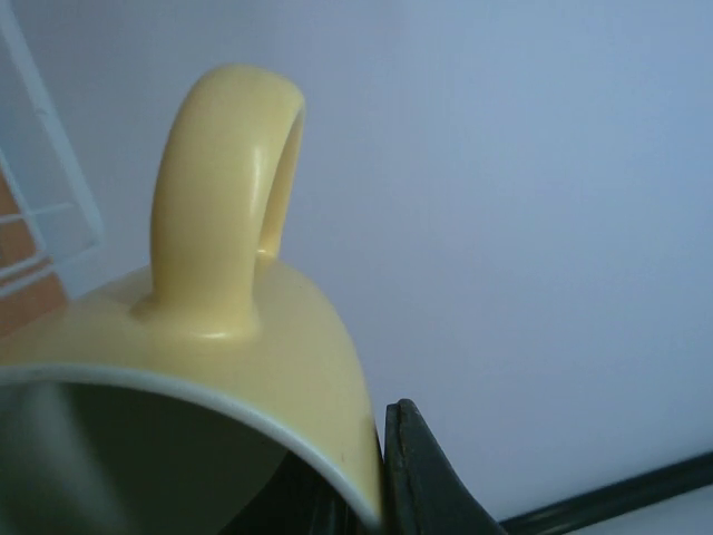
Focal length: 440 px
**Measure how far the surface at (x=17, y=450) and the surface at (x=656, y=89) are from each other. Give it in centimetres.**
59.9 cm.

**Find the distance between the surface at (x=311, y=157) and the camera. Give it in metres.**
0.456 m.

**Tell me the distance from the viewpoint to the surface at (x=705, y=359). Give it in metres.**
0.585 m.

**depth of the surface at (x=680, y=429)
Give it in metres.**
0.613 m.

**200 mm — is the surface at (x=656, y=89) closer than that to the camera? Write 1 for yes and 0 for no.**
0

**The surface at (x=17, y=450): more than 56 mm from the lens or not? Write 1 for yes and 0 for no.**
1

